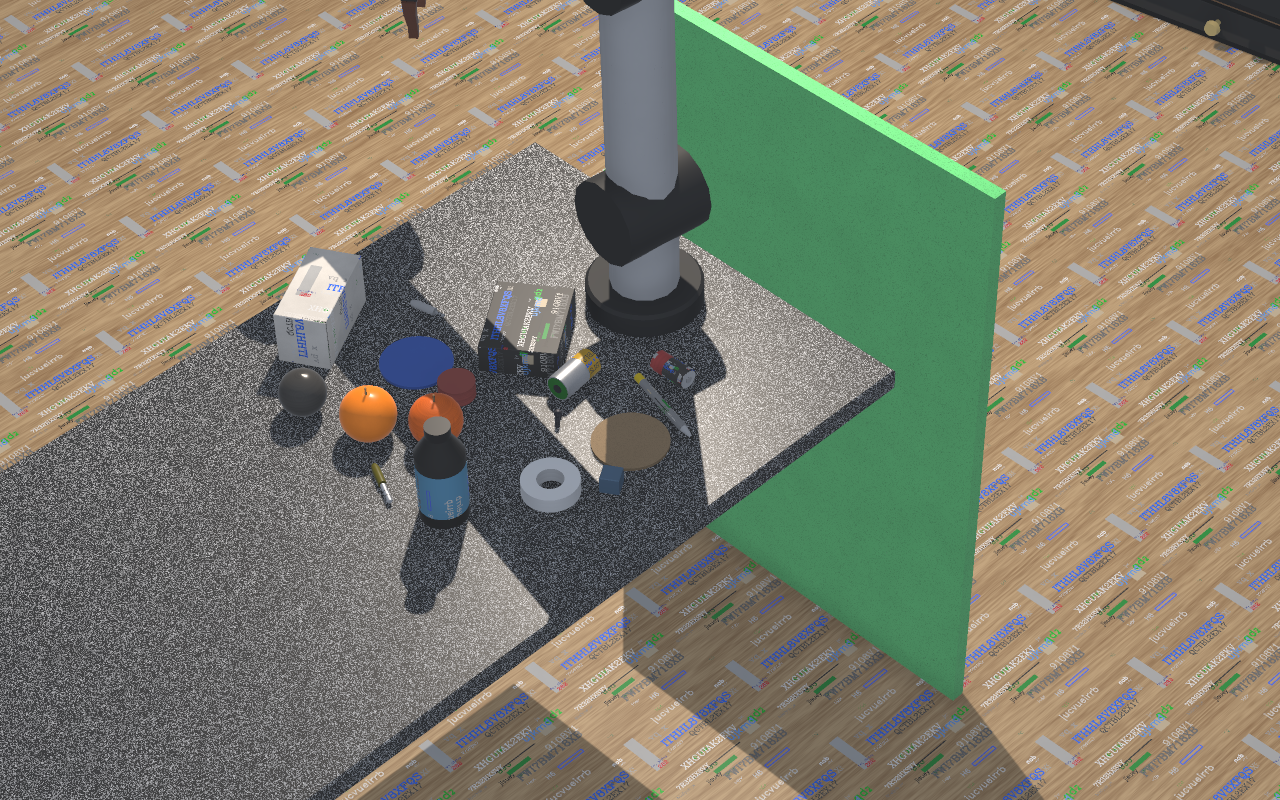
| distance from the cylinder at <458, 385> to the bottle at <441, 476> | 0.2 metres |
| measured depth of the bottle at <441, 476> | 3.2 metres |
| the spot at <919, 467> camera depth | 3.8 metres |
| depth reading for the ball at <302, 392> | 3.4 metres |
